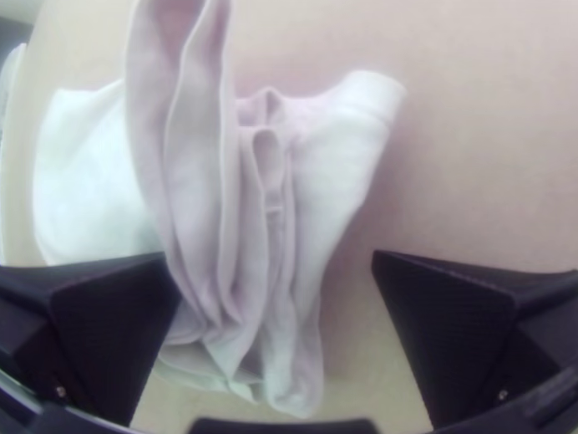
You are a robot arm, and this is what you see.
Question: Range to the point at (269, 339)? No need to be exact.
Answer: 96 millimetres

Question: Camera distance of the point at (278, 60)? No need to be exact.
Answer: 135 millimetres

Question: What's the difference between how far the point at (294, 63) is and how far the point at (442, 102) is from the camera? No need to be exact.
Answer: 23 millimetres

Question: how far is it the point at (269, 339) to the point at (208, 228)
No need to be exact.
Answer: 47 millimetres

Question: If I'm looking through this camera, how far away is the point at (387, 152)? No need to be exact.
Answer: 122 millimetres

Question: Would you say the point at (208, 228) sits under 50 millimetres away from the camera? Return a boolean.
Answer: False

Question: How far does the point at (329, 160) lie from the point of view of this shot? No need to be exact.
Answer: 83 millimetres

